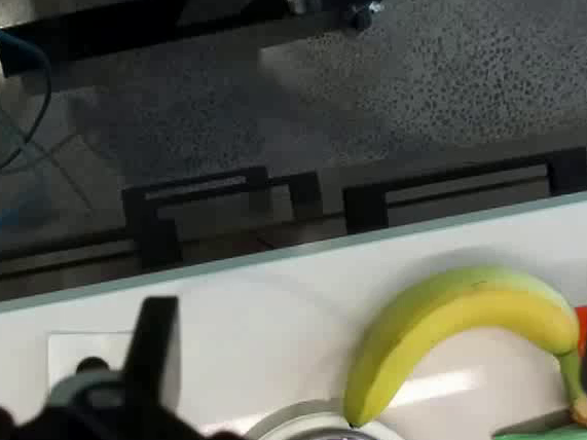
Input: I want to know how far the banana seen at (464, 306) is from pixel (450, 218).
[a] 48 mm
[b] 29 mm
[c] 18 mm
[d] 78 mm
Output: d
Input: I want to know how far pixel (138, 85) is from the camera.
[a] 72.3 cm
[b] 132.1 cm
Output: b
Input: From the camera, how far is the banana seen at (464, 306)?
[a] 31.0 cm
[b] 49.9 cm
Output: b
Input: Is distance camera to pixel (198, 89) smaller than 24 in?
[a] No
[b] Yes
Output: a
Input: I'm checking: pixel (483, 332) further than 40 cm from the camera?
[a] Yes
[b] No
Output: a
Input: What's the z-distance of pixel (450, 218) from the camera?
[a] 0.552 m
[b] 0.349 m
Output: a
